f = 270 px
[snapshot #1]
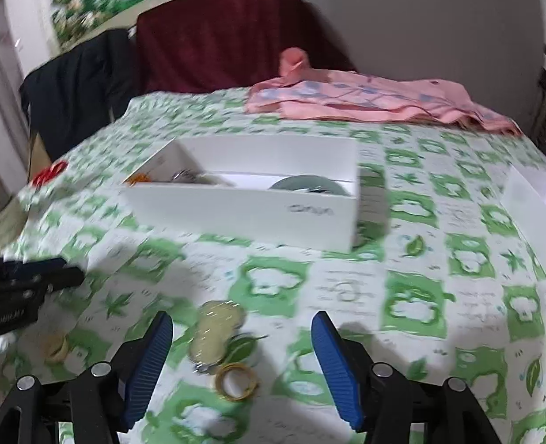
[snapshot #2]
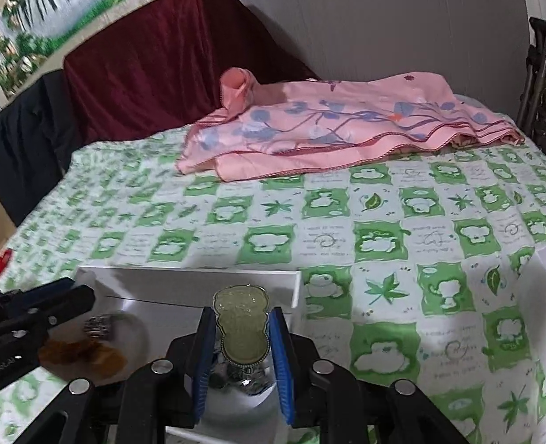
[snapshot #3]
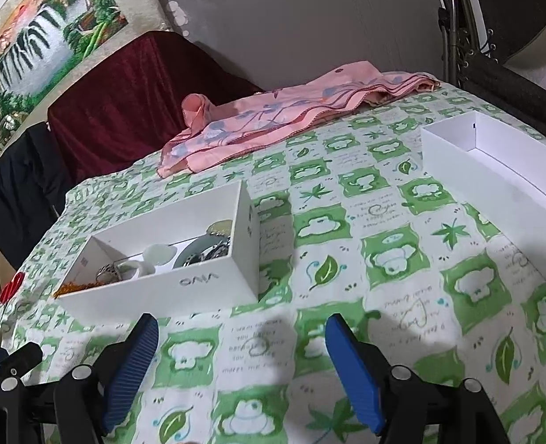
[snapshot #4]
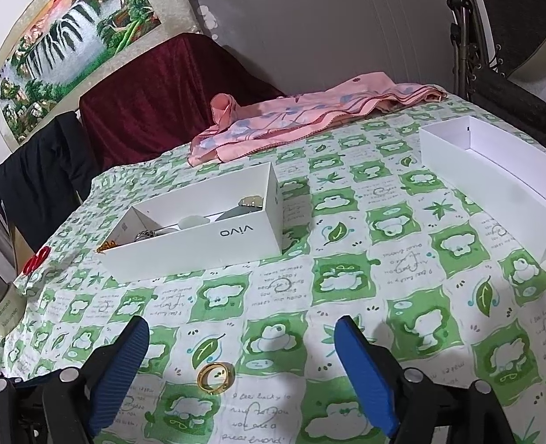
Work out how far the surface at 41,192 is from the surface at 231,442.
About 106.5 centimeters.
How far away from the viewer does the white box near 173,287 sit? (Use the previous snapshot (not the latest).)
About 16.5 centimeters.
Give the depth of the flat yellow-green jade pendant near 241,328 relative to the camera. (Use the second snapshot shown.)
About 11.7 centimeters.
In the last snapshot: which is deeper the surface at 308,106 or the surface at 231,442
The surface at 308,106.
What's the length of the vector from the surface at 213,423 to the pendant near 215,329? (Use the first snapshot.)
About 5.5 centimeters.
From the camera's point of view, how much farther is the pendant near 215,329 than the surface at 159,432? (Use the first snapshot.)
About 4.9 centimeters.
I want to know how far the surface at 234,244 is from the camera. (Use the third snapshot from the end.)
About 23.4 centimeters.
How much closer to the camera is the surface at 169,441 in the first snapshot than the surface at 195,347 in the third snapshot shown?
6.7 centimeters.
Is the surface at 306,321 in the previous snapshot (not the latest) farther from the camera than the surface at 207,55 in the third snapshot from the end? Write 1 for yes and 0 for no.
0
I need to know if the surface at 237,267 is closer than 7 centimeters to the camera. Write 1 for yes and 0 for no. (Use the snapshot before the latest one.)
0
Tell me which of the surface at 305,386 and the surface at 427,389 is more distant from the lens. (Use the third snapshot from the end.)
The surface at 427,389.
